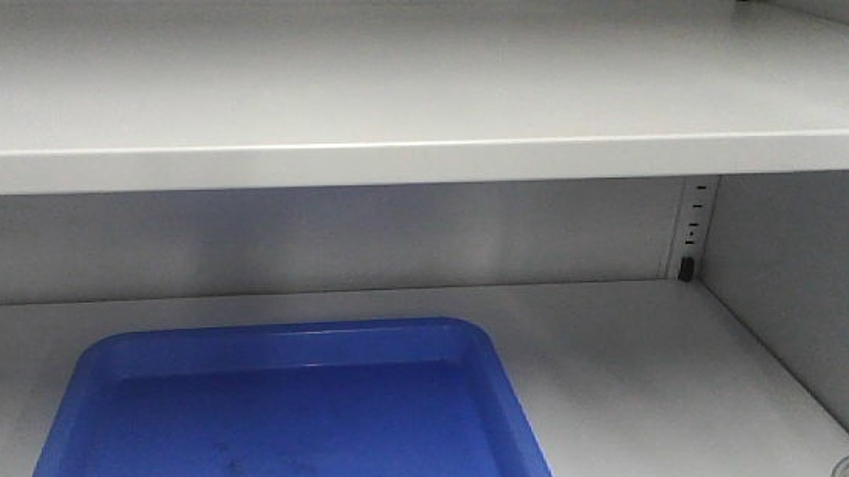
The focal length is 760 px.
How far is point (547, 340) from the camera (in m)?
0.683
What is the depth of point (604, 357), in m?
0.663
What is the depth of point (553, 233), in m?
0.760
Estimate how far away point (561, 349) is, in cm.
67.3
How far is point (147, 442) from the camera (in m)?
0.560
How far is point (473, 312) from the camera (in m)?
0.722
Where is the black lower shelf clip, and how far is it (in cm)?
(687, 263), 78.3 cm
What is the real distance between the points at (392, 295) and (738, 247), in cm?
32.8
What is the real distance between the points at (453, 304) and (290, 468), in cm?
26.1
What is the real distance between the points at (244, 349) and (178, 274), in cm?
15.6
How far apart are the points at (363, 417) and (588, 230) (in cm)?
32.7
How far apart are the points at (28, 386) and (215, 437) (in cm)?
17.6
